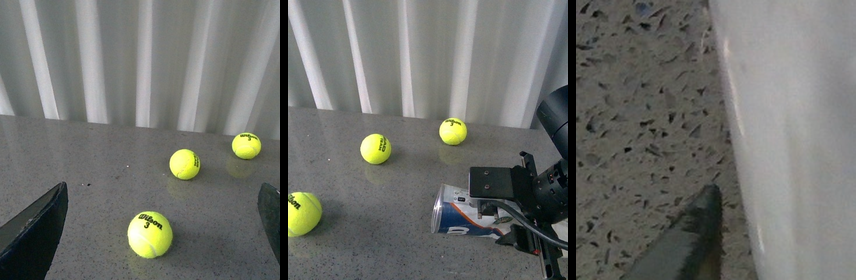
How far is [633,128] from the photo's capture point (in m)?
0.127

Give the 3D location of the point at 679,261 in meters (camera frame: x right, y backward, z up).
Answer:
(-0.005, -0.081, -0.017)

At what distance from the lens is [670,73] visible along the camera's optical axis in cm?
12.5

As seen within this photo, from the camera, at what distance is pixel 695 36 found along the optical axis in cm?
12.3

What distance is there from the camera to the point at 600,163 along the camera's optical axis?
12.8 cm

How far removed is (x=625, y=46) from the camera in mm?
123

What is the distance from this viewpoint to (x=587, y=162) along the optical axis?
5.02 inches

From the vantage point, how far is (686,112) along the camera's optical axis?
0.127 m

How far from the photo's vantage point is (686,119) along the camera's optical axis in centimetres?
12.7

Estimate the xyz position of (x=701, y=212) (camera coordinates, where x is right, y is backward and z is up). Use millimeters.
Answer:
(-2, -95, -12)

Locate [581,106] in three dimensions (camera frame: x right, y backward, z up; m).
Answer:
(-0.029, -0.125, 0.008)

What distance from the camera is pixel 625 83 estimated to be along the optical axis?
0.409 feet
